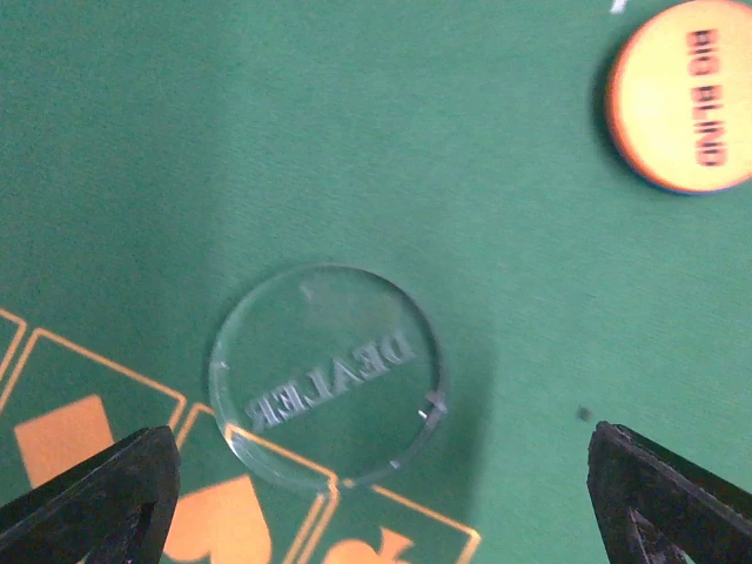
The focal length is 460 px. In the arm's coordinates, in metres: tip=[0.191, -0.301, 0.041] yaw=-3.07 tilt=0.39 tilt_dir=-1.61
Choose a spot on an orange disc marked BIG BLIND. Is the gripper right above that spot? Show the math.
Orange disc marked BIG BLIND: at (679, 87)
Spot straight below the gripper: (378, 406)
Offset right in the image ≈ 0.079 m
Offset up in the image ≈ 0.084 m
Image right, in the arm's axes = (cos(yaw), sin(yaw)) = (cos(-3.07), sin(-3.07)) = (-0.997, -0.072)
Image up, in the arm's axes = (-sin(yaw), cos(yaw)) = (0.072, -0.997)
Move = offset right × image right + offset up × image up = 0.079 × (-0.997, -0.072) + 0.084 × (0.072, -0.997) = (-0.073, -0.089) m
Goal = tip + move = (0.191, -0.301) + (-0.073, -0.089) = (0.118, -0.390) m
Length of the move = √((-0.073)² + (-0.089)²) = 0.115 m
Lined up (within 0.02 m)? 0.115 ≥ 0.02, so no
